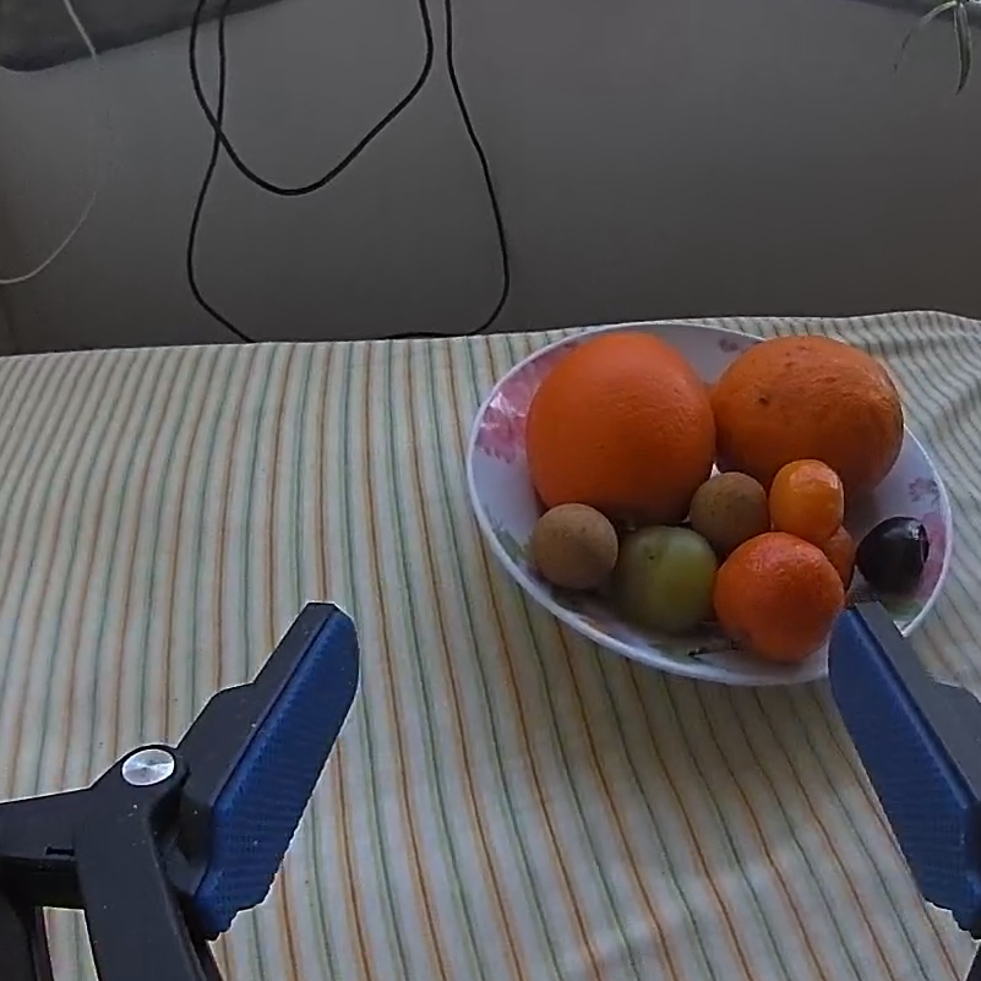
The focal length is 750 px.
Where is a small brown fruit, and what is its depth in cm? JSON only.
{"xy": [728, 508], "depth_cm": 22.5}
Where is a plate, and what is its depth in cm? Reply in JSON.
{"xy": [496, 447], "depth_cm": 26.5}
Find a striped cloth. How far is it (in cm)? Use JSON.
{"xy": [592, 906], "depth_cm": 16.8}
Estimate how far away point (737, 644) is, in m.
0.204
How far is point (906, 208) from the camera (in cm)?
62.5
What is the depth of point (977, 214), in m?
0.645
